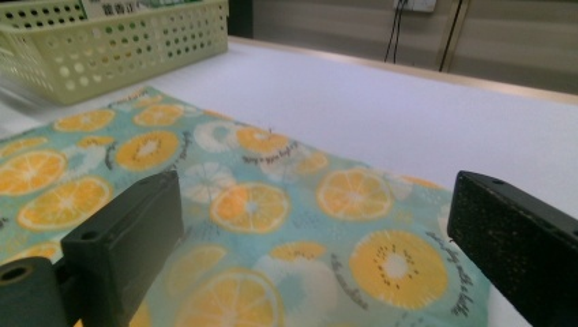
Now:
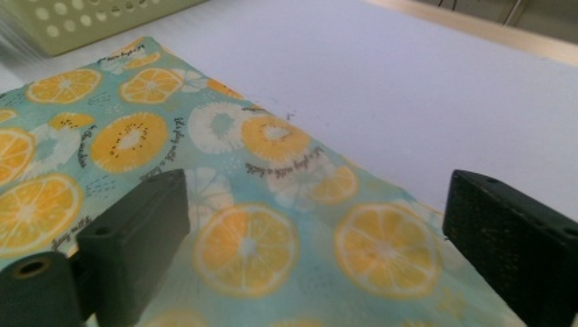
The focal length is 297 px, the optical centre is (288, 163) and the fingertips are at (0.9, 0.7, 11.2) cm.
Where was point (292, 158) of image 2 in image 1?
[277, 150]
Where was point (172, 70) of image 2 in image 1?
[173, 105]
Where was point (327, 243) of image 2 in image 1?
[312, 198]
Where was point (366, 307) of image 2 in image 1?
[344, 229]
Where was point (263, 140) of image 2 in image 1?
[254, 140]
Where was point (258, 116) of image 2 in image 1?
[247, 128]
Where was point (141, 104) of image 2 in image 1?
[152, 126]
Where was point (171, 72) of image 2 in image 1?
[172, 107]
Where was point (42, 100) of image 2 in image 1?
[68, 130]
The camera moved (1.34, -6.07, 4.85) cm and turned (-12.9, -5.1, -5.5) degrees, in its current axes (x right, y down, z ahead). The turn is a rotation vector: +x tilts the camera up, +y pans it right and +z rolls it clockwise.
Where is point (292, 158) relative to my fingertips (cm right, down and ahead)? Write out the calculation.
Match in image 1: (277, 150)
Lens distortion: small
Corrected for the turn = (277, 150) rotated by (12.9, 5.1, 5.5) degrees = (308, 81)
Shift in y = 81 - 158 = -77 px
Pixels from centre = 81 - 163 = -82 px
Depth = (focal length * move down - pixels from centre * move ahead) / shift = (297 * (-6.07) - (-82) * 4.85) / (-77) = (-1802.79 - (-397.7)) / (-77) = -1405.09 / (-77) = 18.2 cm
Right of the camera = (x - centre x) * depth / focal length = (292 - 288) * 18.2 / 297 = 0.2 cm
Down from the camera = (y - centre y) * depth / focal length = (158 - 163) * 18.2 / 297 = -0.3 cm
From the fingertips = (right, down, depth) - fingertips = (0.2, -0.3, 18.2) - (0.9, 0.7, 11.2) = (-0.7, -1.0, 7.0) cm
Would the fingertips close on that exact spot? no
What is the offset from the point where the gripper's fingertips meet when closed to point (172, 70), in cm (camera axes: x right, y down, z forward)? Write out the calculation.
Match in image 1: (173, 105)
Lens distortion: small
Corrected for the turn = (173, 105) rotated by (12.9, 5.1, 5.5) degrees = (205, 24)
Shift in y = 24 - 70 = -46 px
Pixels from centre = 24 - 163 = -139 px
Depth = (focal length * move down - pixels from centre * move ahead) / shift = (297 * (-6.07) - (-139) * 4.85) / (-46) = (-1802.79 - (-674.15)) / (-46) = -1128.64 / (-46) = 24.5 cm
Right of the camera = (x - centre x) * depth / focal length = (172 - 288) * 24.5 / 297 = -9.6 cm
Down from the camera = (y - centre y) * depth / focal length = (70 - 163) * 24.5 / 297 = -7.7 cm
From the fingertips = (right, down, depth) - fingertips = (-9.6, -7.7, 24.5) - (0.9, 0.7, 11.2) = (-10.5, -8.4, 13.3) cm
Would the fingertips close on that exact spot? no
